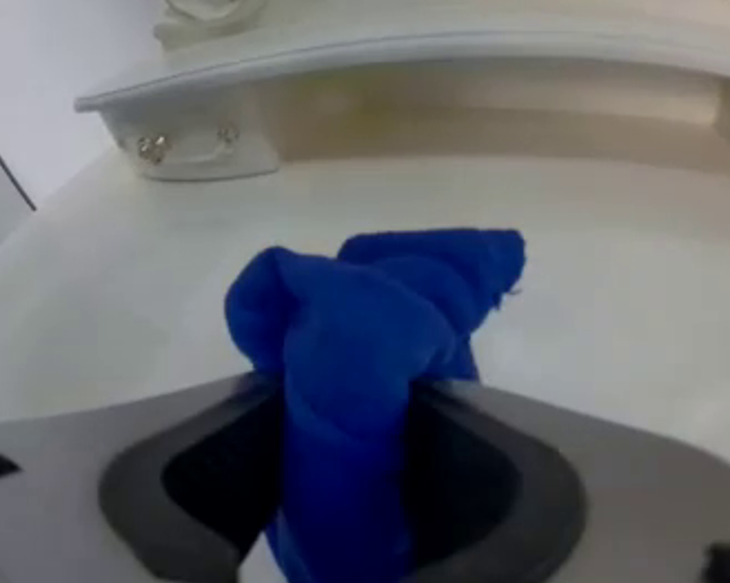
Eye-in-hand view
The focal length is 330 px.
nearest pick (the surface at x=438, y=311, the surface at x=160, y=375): the surface at x=438, y=311
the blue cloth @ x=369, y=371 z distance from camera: 9.3 cm
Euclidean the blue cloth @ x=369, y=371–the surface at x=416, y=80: 25.7 cm
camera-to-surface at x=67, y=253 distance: 21.6 cm
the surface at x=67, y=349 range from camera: 16.1 cm
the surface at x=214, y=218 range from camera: 21.4 cm
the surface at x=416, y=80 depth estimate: 24.8 cm
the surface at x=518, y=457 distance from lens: 6.6 cm
